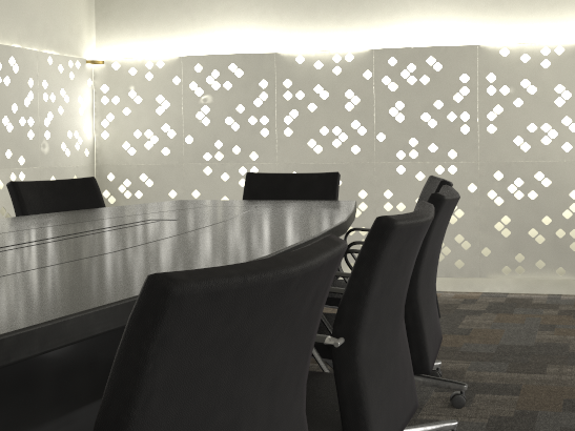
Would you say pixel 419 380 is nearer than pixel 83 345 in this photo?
No

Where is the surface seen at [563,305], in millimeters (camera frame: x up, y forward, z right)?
(-477, 4868, 1463)

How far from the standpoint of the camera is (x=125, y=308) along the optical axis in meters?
1.40

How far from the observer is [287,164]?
5.49 m

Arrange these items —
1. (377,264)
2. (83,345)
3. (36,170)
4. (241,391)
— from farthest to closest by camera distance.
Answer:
(36,170), (83,345), (377,264), (241,391)

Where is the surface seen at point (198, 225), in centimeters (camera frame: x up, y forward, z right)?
(-3, 261, -25)

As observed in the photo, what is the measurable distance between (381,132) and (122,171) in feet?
5.31

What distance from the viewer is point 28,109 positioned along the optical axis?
522cm

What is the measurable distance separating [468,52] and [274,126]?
122 cm

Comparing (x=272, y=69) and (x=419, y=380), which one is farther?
(x=272, y=69)

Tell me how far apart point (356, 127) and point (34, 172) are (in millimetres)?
1844

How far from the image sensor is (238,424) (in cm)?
111

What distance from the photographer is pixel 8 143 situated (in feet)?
16.7

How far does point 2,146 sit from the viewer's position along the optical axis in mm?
5032

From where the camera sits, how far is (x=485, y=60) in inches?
200

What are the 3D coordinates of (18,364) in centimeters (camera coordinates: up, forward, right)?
(-25, 163, -45)

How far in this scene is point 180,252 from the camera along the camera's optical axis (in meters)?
1.97

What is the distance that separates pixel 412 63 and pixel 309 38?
65 centimetres

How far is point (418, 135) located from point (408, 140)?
0.22 ft

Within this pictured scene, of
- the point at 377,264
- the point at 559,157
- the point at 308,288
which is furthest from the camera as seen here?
the point at 559,157

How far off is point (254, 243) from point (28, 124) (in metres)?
3.43

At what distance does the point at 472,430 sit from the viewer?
2829 millimetres

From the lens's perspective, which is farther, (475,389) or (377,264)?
(475,389)
